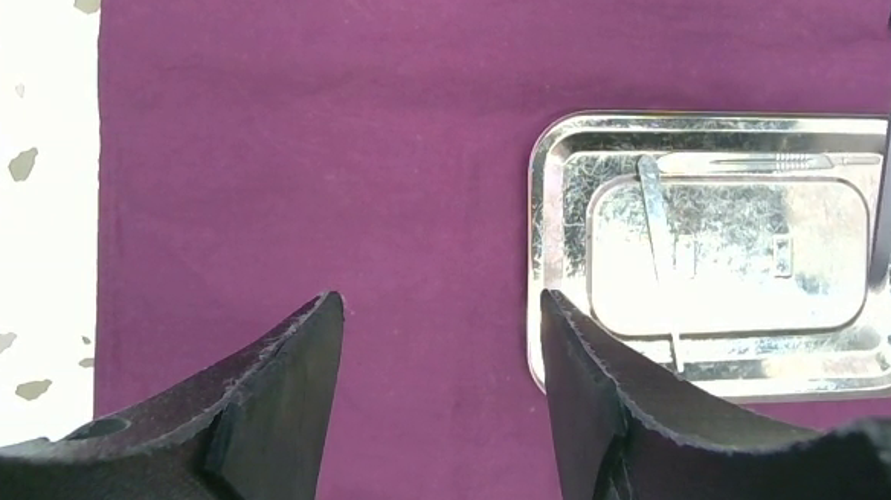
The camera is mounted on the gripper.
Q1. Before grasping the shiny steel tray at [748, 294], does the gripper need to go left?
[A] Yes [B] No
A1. B

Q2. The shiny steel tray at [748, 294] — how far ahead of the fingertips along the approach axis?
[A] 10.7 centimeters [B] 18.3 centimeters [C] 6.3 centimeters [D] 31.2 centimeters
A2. A

